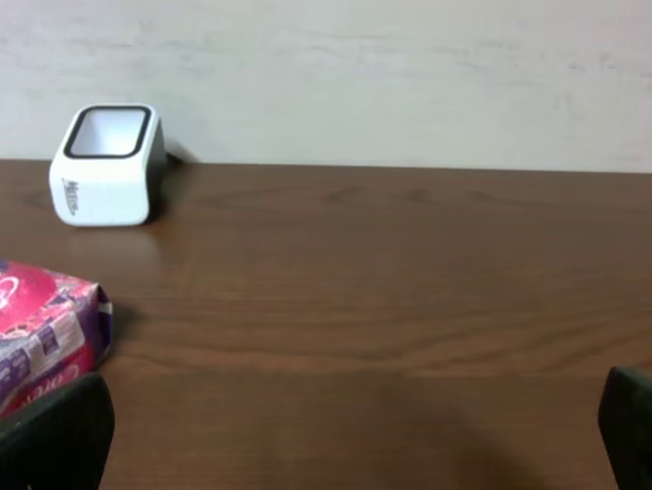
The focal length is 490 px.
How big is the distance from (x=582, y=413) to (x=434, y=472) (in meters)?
0.107

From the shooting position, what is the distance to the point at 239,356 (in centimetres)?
33.5

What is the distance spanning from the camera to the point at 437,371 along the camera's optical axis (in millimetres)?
324

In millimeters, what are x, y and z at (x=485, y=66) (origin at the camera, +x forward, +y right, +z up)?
(558, 188, 210)

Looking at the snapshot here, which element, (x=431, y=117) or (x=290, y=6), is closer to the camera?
(x=290, y=6)

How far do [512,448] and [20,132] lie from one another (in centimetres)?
64.0

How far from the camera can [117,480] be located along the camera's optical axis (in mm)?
260

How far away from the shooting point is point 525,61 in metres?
0.554

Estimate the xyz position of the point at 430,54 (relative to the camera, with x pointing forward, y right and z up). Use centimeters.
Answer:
(55.1, 12.1, 22.0)

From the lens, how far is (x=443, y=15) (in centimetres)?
53.0

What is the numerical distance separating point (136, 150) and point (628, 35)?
558 mm

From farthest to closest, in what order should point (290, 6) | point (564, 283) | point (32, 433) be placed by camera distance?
point (290, 6) > point (564, 283) > point (32, 433)

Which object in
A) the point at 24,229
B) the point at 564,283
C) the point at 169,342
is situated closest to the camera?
the point at 169,342

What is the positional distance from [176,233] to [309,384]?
0.231 metres

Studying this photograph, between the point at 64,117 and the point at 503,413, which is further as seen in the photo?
the point at 64,117

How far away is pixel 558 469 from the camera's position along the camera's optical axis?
26.1 cm

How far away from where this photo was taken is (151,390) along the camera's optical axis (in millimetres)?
310

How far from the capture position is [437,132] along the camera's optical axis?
0.599 m

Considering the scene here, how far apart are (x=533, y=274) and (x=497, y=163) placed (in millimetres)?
243

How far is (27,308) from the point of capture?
0.290 metres

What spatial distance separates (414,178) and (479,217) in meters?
0.111

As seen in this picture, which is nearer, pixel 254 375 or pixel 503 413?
pixel 503 413

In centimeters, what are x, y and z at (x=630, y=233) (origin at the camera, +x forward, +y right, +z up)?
(48.2, 31.4, 1.1)
